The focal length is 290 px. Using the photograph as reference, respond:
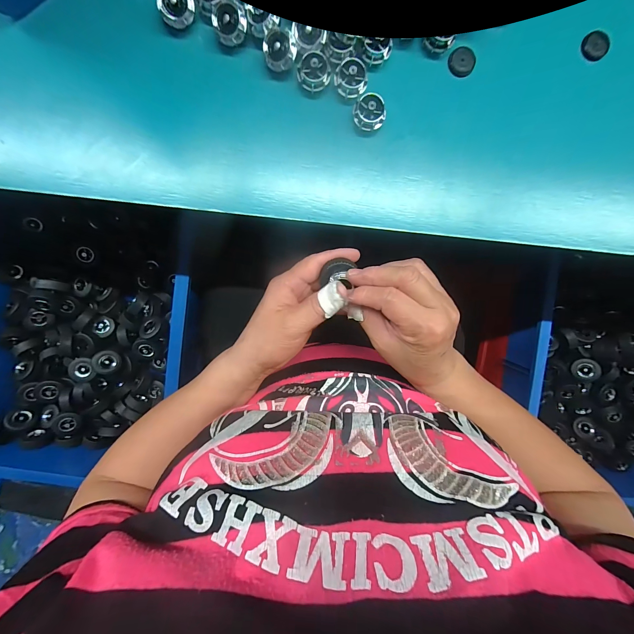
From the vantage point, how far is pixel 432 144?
0.780ft

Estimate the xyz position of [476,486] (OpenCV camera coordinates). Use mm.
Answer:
(98, 104, 178)

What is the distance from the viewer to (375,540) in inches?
5.87

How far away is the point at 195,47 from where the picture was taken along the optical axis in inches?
8.84

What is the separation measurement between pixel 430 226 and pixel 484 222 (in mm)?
47

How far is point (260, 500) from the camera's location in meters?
0.167

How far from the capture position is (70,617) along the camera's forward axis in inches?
5.22

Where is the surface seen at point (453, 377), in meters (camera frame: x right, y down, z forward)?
(0.126, 0.056, 0.267)

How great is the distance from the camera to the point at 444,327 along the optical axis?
8.53 inches

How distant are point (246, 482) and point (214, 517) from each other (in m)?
0.024

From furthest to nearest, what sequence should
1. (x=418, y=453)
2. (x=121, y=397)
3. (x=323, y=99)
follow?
(x=121, y=397) > (x=323, y=99) > (x=418, y=453)

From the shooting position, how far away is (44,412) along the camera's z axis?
0.460 m

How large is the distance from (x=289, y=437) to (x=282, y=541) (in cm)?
6.5

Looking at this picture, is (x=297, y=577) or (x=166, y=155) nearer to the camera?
(x=297, y=577)

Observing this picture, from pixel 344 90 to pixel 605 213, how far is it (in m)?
0.249

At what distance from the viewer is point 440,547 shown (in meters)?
0.151

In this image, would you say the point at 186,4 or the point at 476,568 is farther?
the point at 186,4

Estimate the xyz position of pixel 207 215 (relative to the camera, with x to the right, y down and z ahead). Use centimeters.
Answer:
(-14.5, -13.4, 38.3)

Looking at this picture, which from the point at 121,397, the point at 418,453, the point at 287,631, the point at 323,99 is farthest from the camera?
the point at 121,397

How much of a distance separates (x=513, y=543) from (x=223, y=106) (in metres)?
0.349

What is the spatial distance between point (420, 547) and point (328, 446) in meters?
0.075

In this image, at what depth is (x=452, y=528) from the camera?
15.9 cm

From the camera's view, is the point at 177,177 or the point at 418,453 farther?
the point at 177,177
